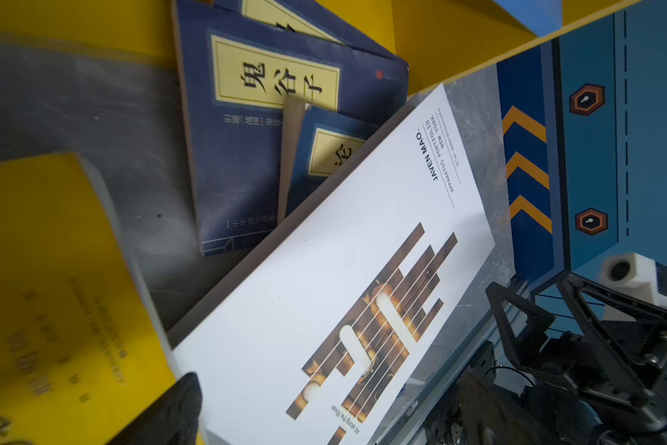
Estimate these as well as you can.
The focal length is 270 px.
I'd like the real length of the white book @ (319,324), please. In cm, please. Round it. It comes to about 27 cm.
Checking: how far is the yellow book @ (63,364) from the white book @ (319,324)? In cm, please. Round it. About 12 cm, straight-line.
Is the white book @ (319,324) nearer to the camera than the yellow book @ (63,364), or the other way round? The closer one is the yellow book.
